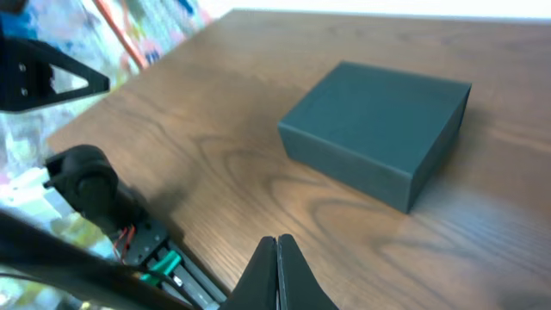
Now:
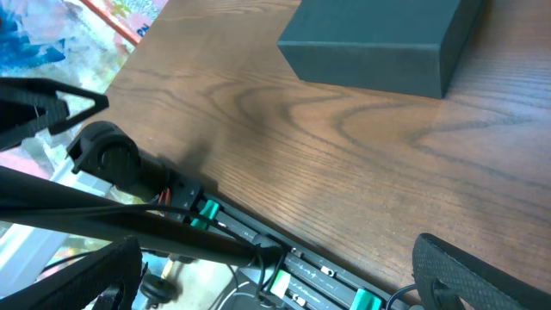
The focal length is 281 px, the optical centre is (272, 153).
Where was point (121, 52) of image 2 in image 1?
[124, 70]
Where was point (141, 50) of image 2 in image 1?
[145, 77]
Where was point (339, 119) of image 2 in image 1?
[315, 205]
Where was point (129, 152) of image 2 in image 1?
[109, 185]
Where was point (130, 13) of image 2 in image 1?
[145, 38]
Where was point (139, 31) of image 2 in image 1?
[147, 56]
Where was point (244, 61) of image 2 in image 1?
[241, 122]
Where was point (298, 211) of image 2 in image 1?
hidden
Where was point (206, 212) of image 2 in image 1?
[165, 263]
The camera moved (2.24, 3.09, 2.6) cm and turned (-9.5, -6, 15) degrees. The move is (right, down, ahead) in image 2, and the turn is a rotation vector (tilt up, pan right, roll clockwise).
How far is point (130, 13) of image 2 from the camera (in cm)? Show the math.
Same point in image 1: (145, 38)
Lens distortion: small
Corrected for the turn = (145, 38) rotated by (9.5, 6, -15) degrees = (139, 22)
Parallax in x = 139 − 130 = 9 px, too small to triangulate
Estimated depth ≈ 110.0 cm
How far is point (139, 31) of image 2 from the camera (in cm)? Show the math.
Same point in image 1: (147, 56)
Lens distortion: small
Corrected for the turn = (147, 56) rotated by (9.5, 6, -15) degrees = (147, 40)
Parallax in y = 40 − 31 = 9 px, too small to triangulate
Estimated depth ≈ 114.2 cm
